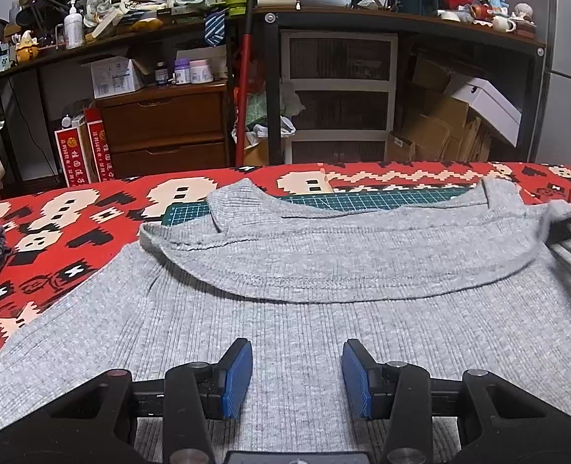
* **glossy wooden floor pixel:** Glossy wooden floor not visible
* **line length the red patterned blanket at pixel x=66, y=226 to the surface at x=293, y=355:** 10 in
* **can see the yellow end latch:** No
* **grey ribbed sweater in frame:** Yes
